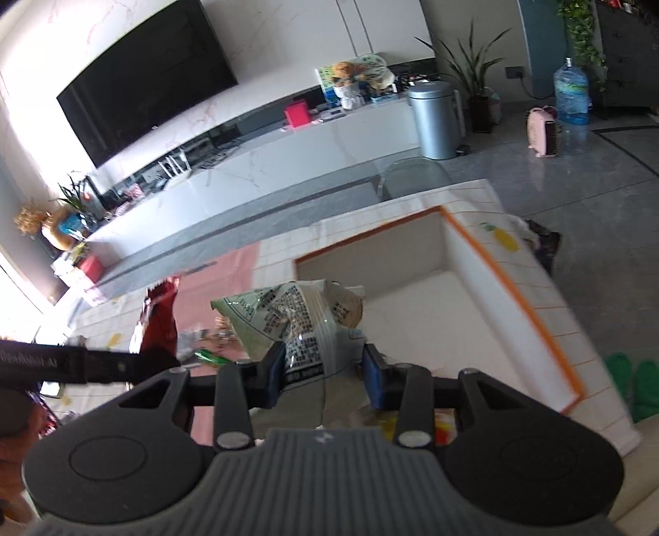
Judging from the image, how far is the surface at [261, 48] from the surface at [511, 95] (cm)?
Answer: About 171.0 cm apart.
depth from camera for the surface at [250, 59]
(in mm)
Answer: It's 1441 mm away.
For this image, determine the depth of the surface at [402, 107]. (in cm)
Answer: Maybe 149.7 cm.
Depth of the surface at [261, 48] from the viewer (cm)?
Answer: The camera is 140.3 cm from the surface at [261, 48].
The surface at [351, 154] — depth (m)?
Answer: I'd say 1.684 m.
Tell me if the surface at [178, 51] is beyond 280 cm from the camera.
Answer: no
